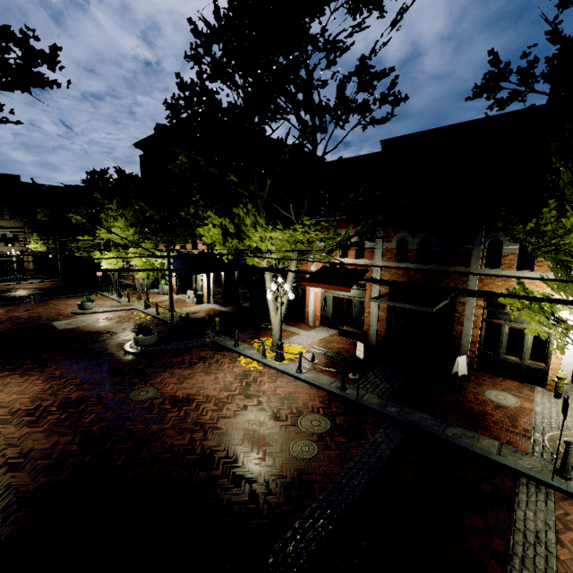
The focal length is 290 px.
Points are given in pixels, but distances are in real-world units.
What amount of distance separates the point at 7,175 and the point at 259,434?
4394 cm

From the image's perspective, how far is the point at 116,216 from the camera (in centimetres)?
2100

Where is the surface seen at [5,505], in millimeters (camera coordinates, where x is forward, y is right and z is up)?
(5840, -5721, -4462)

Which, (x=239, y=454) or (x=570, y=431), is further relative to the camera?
(x=570, y=431)

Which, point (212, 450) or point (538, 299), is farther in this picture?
point (212, 450)

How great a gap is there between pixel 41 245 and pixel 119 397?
34681 millimetres

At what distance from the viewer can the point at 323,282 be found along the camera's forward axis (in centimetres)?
1483

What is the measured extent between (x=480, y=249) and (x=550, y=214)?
19.8ft

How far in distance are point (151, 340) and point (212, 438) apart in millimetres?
7715

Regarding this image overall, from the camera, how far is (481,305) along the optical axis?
11375 mm

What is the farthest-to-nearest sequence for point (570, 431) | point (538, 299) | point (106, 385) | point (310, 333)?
point (310, 333) → point (106, 385) → point (570, 431) → point (538, 299)

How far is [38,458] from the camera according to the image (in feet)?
23.2

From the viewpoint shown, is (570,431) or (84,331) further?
(84,331)

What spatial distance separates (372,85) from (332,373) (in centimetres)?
1041

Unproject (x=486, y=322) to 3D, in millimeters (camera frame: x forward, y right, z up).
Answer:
(11523, 8048, -1458)

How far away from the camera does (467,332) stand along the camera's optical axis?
11.7 m

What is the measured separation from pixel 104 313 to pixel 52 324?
10.0 feet

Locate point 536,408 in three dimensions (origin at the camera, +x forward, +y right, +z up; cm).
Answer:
(923, 806, -394)

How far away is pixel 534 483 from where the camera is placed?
21.4 ft

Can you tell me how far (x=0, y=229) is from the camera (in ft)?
110

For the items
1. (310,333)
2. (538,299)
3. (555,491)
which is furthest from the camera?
(310,333)

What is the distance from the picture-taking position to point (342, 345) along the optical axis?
573 inches

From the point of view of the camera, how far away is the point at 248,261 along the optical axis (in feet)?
44.8
